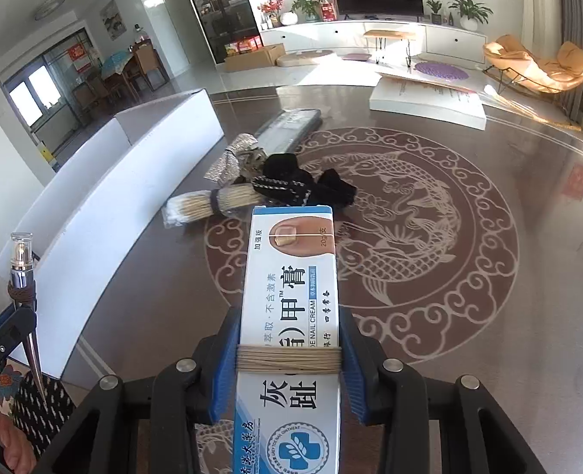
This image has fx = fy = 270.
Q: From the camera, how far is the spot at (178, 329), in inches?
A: 9.3 in
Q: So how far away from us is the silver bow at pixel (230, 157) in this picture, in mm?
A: 307 mm
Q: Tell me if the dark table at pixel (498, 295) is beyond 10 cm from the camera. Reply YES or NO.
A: YES
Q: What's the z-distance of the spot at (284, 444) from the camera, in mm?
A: 73 mm
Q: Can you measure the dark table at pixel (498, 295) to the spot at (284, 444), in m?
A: 0.224 m
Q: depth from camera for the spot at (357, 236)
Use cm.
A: 26.1 cm
